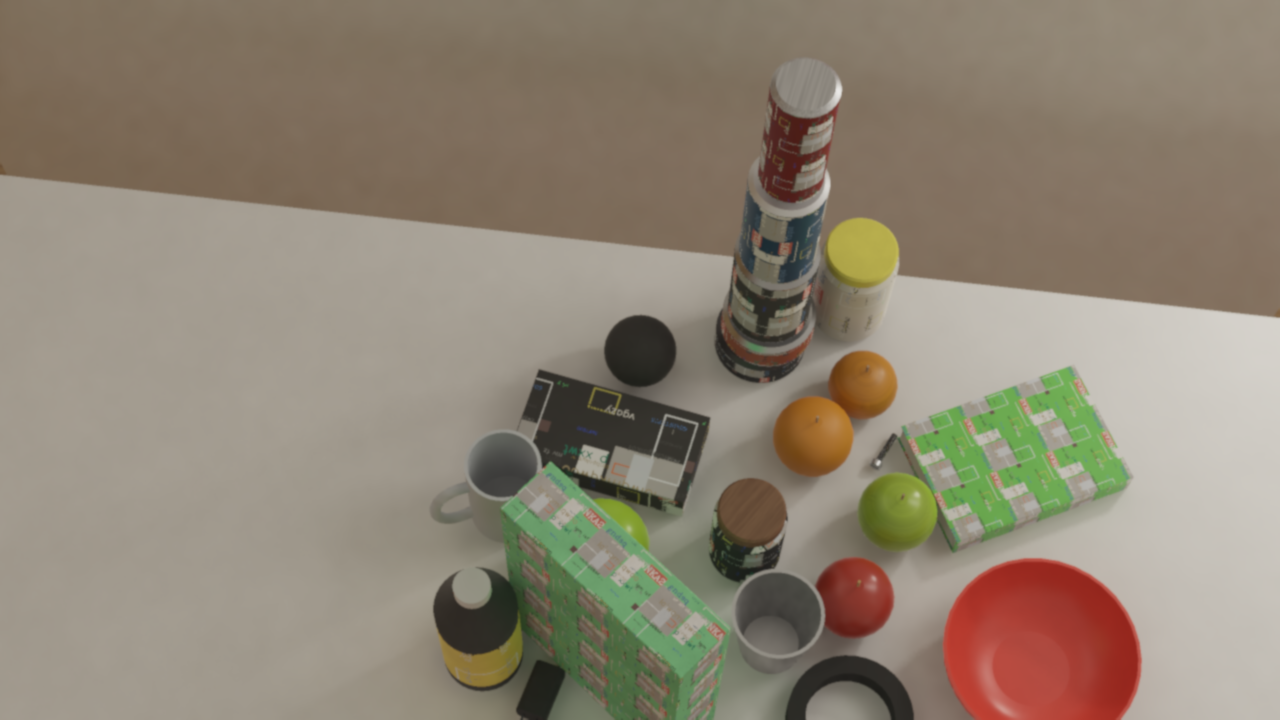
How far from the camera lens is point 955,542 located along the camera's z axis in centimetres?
176.5

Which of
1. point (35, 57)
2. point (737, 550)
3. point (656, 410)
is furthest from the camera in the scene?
point (35, 57)

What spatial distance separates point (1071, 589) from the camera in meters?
1.734

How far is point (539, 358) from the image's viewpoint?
1854 millimetres

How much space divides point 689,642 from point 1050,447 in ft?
1.627

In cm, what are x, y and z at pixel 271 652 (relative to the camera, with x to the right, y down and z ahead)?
(-32.0, 25.4, 172.7)

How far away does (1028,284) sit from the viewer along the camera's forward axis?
2284 millimetres

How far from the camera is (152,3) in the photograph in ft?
6.493

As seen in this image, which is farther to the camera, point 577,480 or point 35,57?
point 35,57

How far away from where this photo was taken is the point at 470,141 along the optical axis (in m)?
2.145

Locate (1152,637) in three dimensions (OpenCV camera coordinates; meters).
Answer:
(0.451, 0.244, 1.747)

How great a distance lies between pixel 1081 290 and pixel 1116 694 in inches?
27.49

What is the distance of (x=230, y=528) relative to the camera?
1.776 m

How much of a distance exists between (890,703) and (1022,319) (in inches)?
16.00

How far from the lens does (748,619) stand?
1.731m

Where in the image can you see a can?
(798, 129)

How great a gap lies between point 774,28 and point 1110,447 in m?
0.504

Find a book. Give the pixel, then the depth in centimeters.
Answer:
(1015, 458), 178.9 centimeters

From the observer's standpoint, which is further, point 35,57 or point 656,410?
point 35,57
